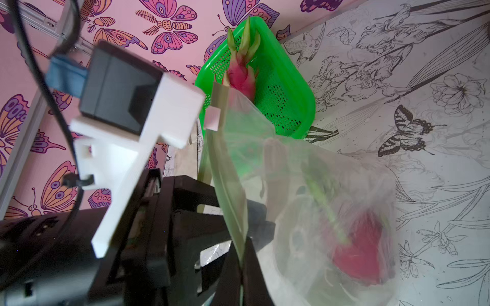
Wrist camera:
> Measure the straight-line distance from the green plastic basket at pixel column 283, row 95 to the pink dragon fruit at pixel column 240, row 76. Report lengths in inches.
4.7 inches
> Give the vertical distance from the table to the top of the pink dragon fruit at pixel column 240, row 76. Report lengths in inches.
Its top is 4.2 inches up.
